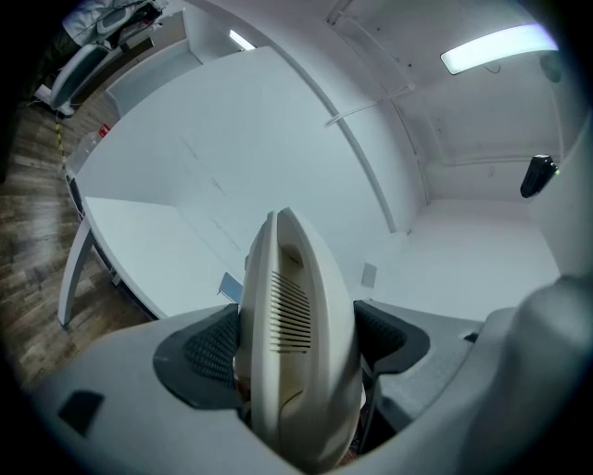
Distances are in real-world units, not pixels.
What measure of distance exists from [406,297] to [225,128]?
1884 millimetres

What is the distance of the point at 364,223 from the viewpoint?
1.231 m

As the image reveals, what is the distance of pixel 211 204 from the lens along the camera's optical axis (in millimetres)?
777

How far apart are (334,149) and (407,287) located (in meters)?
1.344

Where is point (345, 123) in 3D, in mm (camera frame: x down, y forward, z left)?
(-972, 982, -405)

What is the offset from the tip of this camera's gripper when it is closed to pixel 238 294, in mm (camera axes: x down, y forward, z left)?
(257, 571, 325)

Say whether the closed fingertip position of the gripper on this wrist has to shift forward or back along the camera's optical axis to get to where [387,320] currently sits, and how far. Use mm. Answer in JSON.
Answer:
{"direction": "back", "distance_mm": 58}

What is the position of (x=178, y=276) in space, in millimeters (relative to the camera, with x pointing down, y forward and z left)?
(138, 380, 406)

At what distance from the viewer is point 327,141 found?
1.001 metres

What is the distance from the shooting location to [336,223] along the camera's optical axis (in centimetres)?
111.6

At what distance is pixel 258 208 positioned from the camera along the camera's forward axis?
885 millimetres

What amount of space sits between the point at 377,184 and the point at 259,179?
1.055 meters

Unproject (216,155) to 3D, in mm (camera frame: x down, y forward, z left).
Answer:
(-516, 744, 520)

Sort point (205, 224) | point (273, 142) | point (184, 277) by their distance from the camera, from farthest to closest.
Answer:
point (273, 142) → point (205, 224) → point (184, 277)

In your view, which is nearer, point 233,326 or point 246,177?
point 233,326

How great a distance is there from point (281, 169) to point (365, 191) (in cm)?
79.6

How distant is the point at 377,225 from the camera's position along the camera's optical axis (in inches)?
51.21

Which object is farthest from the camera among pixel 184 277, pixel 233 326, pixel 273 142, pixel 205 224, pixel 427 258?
pixel 427 258

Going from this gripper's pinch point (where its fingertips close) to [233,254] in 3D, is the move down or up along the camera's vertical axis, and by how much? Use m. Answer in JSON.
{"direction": "down", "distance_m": 0.065}

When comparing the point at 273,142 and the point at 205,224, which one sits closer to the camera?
the point at 205,224

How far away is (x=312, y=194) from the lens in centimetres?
100.9

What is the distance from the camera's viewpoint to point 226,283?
0.661 m

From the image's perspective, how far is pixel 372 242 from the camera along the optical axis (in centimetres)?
129.6

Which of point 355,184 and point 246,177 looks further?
point 355,184

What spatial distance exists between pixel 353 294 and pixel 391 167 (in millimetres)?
1371

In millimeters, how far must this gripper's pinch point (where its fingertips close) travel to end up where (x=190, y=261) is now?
630

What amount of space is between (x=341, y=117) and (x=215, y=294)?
4.938 feet
